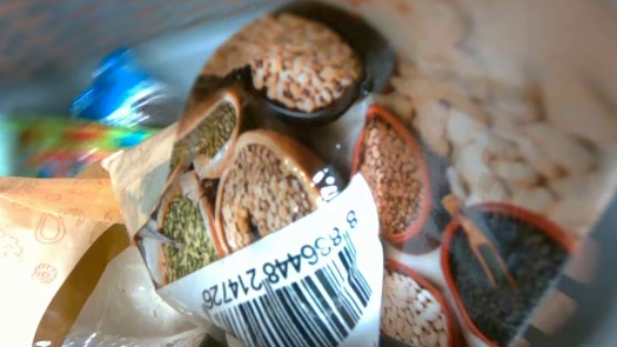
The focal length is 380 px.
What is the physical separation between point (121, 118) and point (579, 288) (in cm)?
34.9

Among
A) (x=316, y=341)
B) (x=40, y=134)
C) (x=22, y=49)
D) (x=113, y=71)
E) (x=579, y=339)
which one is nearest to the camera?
(x=316, y=341)

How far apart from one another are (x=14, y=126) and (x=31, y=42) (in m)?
0.078

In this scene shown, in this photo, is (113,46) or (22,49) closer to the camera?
(22,49)

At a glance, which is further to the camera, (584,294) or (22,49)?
(22,49)

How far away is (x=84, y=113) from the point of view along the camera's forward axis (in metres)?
0.323

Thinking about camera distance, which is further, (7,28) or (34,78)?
(34,78)

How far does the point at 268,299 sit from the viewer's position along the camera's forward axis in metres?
0.065

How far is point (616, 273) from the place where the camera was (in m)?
0.190

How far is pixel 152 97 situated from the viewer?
0.339 m

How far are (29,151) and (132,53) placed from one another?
114 millimetres

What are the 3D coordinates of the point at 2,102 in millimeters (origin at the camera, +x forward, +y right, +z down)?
(307, -252, -58)

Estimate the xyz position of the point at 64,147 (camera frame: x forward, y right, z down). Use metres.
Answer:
(0.306, -0.200, -0.021)

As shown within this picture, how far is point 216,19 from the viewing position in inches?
13.10

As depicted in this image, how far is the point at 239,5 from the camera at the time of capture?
323 millimetres

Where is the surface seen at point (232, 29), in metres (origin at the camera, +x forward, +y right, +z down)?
(0.355, -0.071, -0.133)

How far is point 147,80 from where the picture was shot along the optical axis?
337mm

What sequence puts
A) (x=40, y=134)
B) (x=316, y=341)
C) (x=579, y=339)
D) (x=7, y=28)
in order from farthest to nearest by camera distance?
1. (x=40, y=134)
2. (x=7, y=28)
3. (x=579, y=339)
4. (x=316, y=341)

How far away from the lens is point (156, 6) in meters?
0.273

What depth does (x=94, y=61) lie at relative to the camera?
318mm

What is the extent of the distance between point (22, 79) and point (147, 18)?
0.120 metres

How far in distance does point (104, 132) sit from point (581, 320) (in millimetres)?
353

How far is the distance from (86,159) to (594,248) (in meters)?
0.352
